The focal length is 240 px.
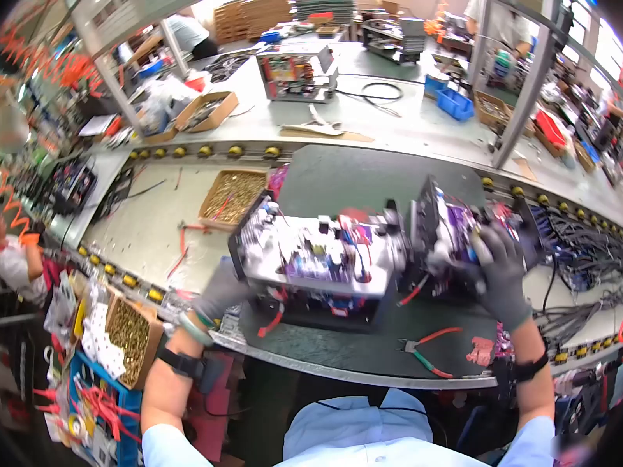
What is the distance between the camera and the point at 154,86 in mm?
824

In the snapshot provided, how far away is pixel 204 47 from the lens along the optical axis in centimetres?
153.6

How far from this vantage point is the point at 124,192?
2.834 ft

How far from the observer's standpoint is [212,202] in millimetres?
724

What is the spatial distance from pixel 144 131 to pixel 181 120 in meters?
0.21

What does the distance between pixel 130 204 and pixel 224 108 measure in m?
0.59

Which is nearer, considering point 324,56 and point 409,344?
point 409,344

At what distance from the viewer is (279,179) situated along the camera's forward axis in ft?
2.38

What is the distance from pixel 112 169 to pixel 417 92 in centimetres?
151.7

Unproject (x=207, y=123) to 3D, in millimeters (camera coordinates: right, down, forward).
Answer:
(-407, -430, 801)

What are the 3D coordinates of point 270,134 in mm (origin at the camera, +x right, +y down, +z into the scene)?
(-142, -348, 781)

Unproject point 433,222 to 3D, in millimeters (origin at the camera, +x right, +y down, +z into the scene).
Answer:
(177, -15, 314)

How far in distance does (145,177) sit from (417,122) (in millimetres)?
1168

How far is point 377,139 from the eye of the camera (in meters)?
0.70

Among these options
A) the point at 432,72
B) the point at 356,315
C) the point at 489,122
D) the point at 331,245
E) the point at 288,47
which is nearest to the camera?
the point at 331,245

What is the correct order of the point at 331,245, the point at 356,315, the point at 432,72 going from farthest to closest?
the point at 432,72
the point at 356,315
the point at 331,245

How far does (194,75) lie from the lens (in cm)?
97.8

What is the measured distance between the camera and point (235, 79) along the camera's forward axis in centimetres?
108.7

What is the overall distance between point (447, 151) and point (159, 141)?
1.16 metres

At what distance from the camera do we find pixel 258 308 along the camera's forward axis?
431mm

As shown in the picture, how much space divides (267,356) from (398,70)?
1.36m

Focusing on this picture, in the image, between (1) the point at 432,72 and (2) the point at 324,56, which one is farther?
(1) the point at 432,72
